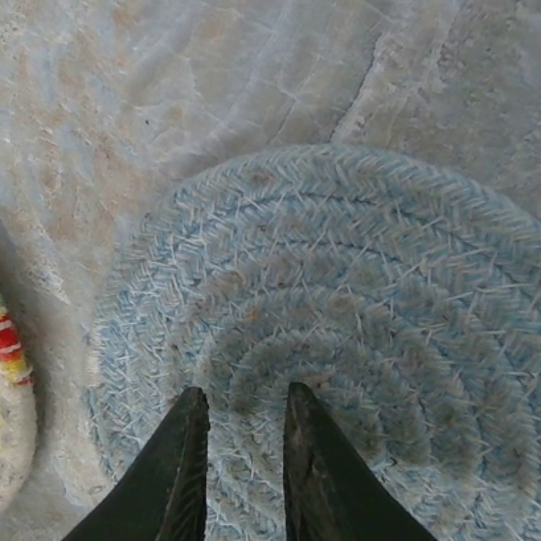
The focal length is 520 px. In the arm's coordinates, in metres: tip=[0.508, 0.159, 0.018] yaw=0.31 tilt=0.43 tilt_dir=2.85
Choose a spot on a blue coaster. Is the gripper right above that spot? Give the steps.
Blue coaster: at (377, 303)
Where the gripper would land: (254, 401)
Gap right in the image ≈ 0.022 m
Gap up in the image ≈ 0.023 m
Image right, in the arm's axes = (cos(yaw), sin(yaw)) = (cos(0.31), sin(0.31)) = (0.952, 0.305)
Image up, in the arm's axes = (-sin(yaw), cos(yaw)) = (-0.305, 0.952)
Move = gap right · image right + gap up · image up = 0.022 · (0.952, 0.305) + 0.023 · (-0.305, 0.952) = (0.014, 0.029) m
Goal = tip + move = (0.508, 0.159) + (0.014, 0.029) = (0.522, 0.188) m
Length of the move = √(0.014² + 0.029²) = 0.032 m
Lined up (within 0.02 m)? 0.032 ≥ 0.02, so no
